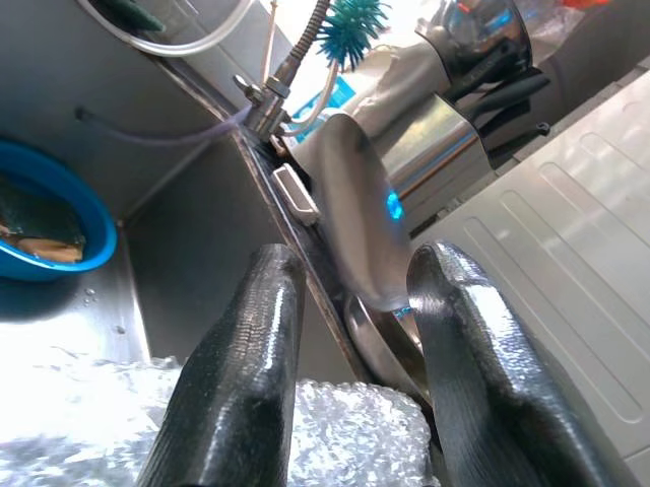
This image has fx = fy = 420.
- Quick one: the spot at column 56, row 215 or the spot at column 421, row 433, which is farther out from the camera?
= spot at column 56, row 215
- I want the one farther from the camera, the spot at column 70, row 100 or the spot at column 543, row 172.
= spot at column 543, row 172
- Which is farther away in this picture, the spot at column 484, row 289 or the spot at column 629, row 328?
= spot at column 629, row 328
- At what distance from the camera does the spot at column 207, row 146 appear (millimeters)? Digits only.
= 534
